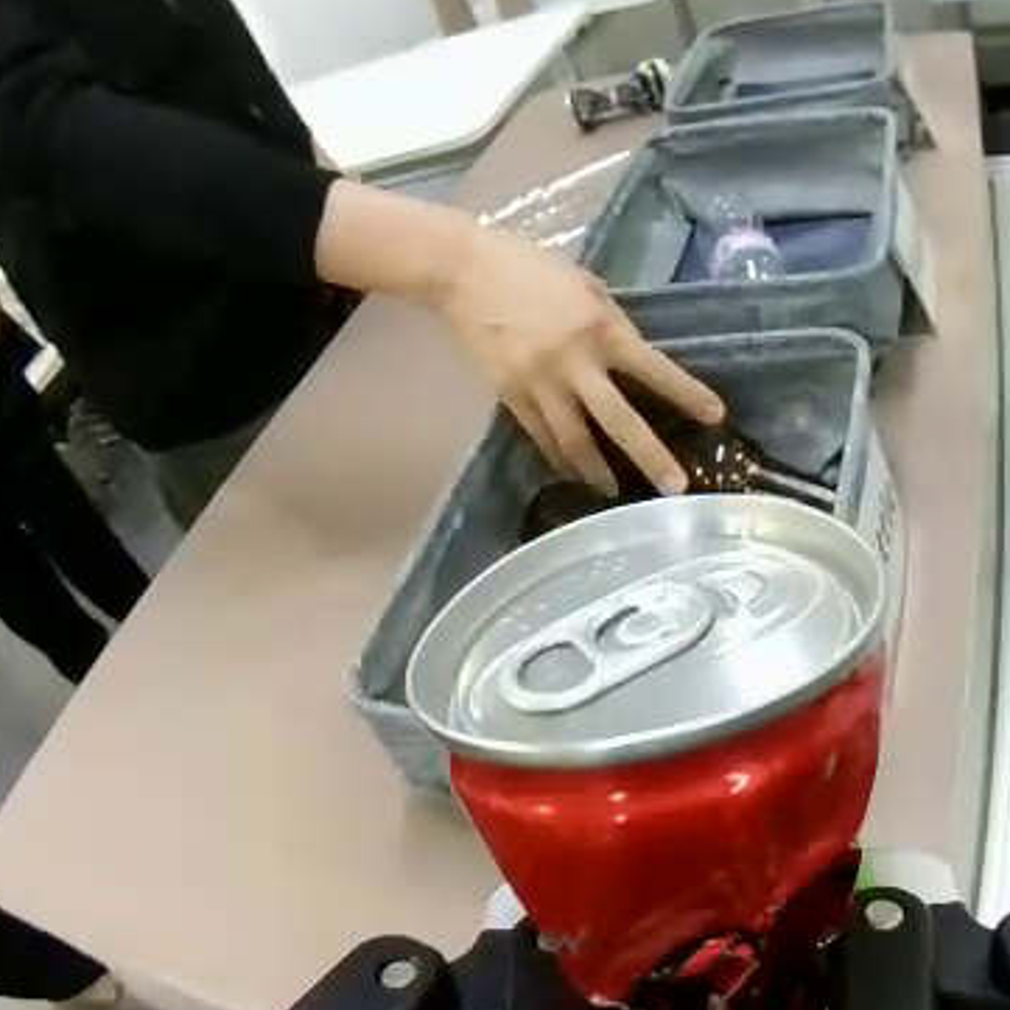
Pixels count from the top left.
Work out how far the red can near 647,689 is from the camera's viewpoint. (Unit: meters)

0.095

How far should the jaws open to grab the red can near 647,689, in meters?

0.044

